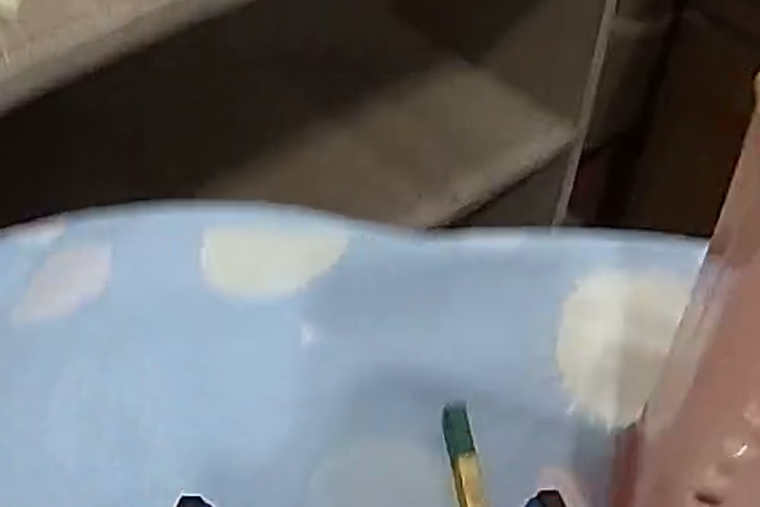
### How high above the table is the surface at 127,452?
Relative to the table, the height of the surface at 127,452 is 0.0 centimeters.

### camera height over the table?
The camera is 23.7 centimeters above the table.

